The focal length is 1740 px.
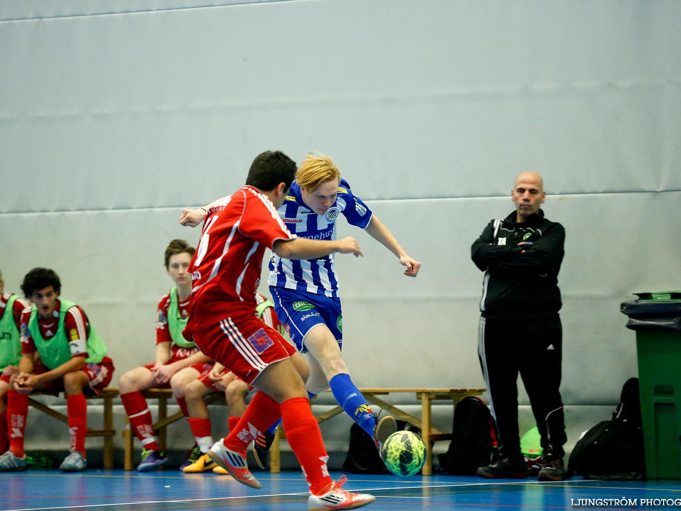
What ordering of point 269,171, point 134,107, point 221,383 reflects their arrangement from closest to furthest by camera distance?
point 269,171 < point 221,383 < point 134,107

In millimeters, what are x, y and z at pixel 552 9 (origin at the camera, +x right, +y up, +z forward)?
(1726, 2004, 14165)

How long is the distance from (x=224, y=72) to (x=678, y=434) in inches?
237

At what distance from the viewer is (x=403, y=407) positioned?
1429cm

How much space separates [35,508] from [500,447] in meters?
4.40

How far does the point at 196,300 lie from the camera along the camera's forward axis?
314 inches

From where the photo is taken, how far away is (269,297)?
15.1 m

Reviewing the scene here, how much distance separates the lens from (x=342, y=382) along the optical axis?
8.72 metres

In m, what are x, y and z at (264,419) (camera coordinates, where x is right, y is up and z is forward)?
(-0.38, -0.81, 8.61)

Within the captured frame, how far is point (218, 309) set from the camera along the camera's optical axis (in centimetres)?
788

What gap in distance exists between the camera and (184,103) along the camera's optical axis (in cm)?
1561

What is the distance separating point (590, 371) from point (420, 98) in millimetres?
2780

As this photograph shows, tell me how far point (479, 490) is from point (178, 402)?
4.26 m

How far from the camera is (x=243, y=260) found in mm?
7922

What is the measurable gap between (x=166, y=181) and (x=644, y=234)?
4428 millimetres

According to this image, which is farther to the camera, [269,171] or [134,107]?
[134,107]

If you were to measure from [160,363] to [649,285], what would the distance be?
157 inches

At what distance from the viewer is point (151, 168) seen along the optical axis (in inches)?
615

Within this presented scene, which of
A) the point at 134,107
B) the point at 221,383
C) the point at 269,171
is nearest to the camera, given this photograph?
the point at 269,171

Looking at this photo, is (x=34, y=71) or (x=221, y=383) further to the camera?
(x=34, y=71)

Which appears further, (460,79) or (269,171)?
(460,79)

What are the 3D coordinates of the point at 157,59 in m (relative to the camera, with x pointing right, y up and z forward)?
(-1.67, 1.78, 15.76)

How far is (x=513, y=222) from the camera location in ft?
40.8
